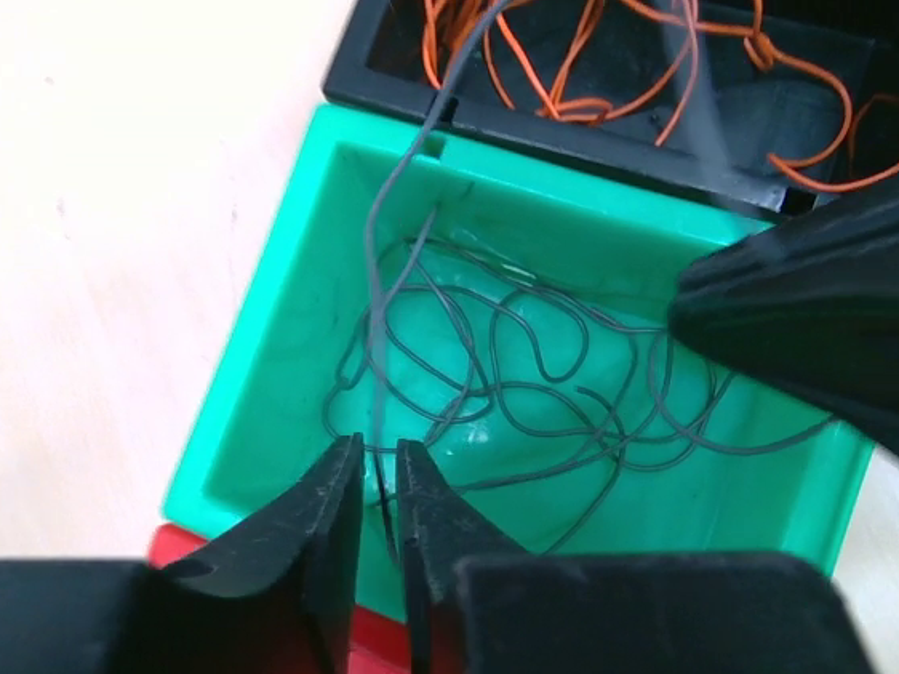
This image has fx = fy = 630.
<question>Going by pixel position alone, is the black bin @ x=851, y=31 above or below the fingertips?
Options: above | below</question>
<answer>above</answer>
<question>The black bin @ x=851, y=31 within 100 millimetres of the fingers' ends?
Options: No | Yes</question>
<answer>No</answer>
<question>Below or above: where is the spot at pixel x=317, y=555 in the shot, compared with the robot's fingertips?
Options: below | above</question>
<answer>below</answer>
